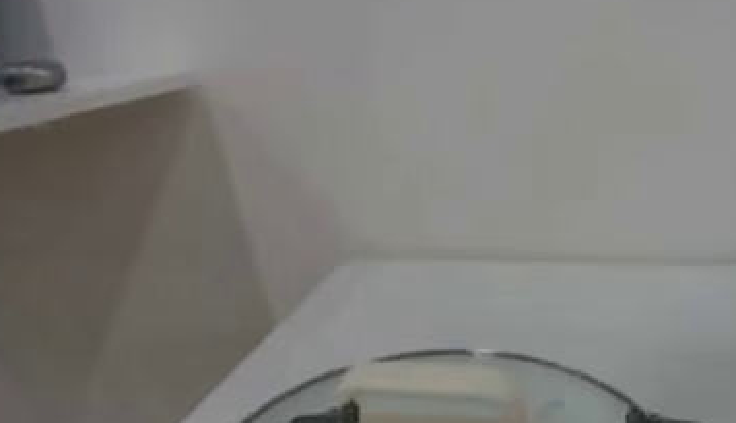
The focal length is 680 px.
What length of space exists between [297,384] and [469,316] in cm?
16.0

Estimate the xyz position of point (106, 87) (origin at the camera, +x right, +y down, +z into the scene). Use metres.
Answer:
(-0.235, -0.111, 0.668)

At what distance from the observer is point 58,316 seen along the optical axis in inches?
35.83

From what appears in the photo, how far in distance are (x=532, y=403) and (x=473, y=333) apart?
111 millimetres

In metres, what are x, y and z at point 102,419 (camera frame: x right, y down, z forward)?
(-0.348, 0.277, 0.939)

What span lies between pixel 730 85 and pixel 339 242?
41.8 cm

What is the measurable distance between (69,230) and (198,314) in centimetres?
18.4

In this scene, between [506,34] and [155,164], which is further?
[155,164]

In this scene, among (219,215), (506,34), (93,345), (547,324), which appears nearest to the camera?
(547,324)

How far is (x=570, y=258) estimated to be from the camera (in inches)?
26.08

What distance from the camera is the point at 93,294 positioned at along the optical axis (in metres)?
0.881

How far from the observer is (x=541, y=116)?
0.640m

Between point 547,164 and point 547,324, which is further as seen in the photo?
point 547,164

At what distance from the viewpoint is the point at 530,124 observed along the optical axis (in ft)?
2.114

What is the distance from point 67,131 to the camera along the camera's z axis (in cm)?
82.2

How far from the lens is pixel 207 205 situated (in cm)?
79.0

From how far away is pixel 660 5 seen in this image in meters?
0.580

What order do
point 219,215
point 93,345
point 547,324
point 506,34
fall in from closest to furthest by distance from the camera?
point 547,324, point 506,34, point 219,215, point 93,345

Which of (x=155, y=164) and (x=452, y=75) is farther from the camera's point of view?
(x=155, y=164)

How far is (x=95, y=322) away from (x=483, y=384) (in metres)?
0.673

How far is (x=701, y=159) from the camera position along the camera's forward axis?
599 millimetres

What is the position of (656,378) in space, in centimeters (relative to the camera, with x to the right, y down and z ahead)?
(19.9, 11.5, 44.1)

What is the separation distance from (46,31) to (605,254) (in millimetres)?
635
